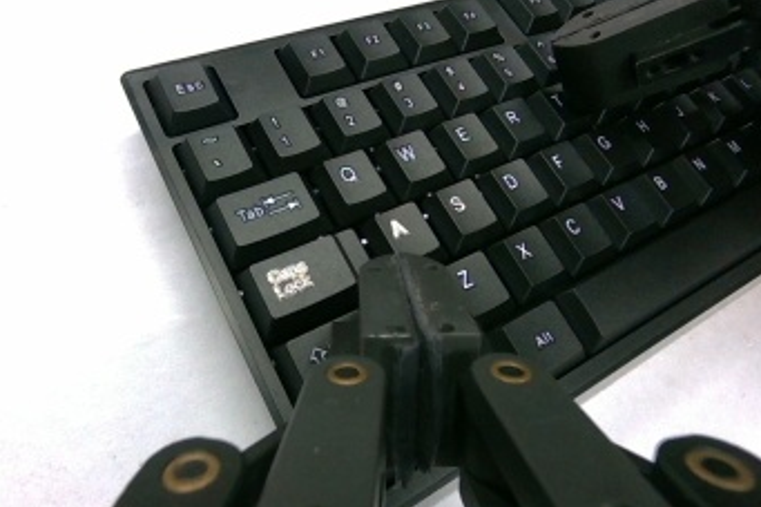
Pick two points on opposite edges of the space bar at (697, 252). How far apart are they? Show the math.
Physical size ≈ 1.6 cm
Endpoints: (683, 229), (713, 279)
Size in the image = √((713 − 683)² + (279 − 229)²) = 58 px
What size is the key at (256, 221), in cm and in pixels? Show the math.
Physical size ≈ 2.5 cm
Endpoints: (215, 238), (310, 200)
Size in the image = √((310 − 215)² + (238 − 200)²) = 102 px
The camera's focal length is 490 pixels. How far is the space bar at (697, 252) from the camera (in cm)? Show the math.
Distance = focal length × physical size ÷ size in the image = 490 × 1.6 ÷ 58 = 13.5 cm
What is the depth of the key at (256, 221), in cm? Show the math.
Distance = focal length × physical size ÷ size in the image = 490 × 2.5 ÷ 102 = 12.0 cm
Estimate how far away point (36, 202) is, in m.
0.13
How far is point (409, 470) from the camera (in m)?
0.08
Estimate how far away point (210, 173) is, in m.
0.12
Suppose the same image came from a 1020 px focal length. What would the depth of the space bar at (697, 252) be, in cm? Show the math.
Distance = focal length × physical size ÷ size in the image = 1020 × 1.6 ÷ 58 = 28.1 cm
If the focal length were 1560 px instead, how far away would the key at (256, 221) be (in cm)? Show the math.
Distance = focal length × physical size ÷ size in the image = 1560 × 2.5 ÷ 102 = 38.2 cm
